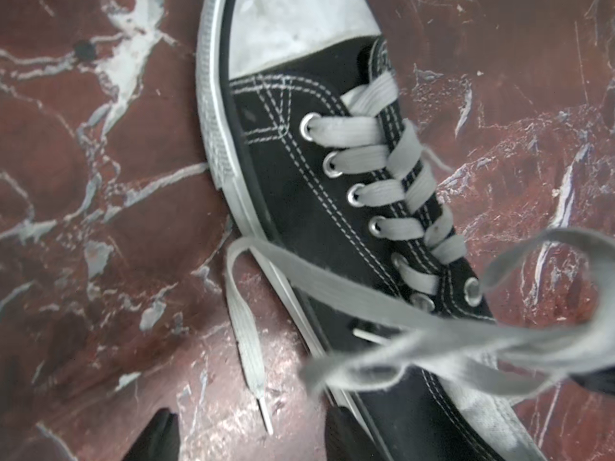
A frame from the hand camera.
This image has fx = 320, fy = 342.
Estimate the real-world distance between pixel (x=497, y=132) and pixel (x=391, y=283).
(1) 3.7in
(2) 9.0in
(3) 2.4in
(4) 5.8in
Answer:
4
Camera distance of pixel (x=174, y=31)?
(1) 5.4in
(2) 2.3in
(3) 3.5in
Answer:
1
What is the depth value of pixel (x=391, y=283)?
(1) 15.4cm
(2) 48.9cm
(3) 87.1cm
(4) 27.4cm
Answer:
1
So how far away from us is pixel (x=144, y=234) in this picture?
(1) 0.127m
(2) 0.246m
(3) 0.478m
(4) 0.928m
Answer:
1
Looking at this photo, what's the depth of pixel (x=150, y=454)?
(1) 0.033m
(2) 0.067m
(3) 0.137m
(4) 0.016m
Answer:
2
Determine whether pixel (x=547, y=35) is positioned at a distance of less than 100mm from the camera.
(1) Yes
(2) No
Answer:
2
